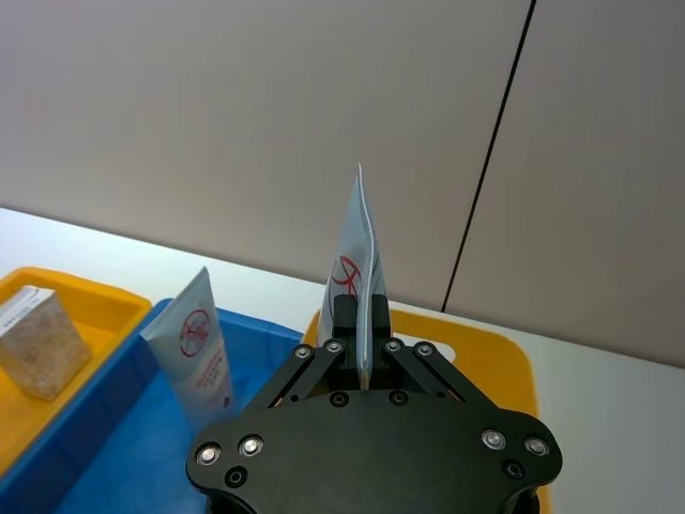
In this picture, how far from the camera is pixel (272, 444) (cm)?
11
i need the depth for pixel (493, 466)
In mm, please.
99
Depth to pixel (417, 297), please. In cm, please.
56
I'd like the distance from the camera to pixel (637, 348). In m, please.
0.51
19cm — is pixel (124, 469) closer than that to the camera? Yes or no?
no
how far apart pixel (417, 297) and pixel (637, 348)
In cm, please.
27
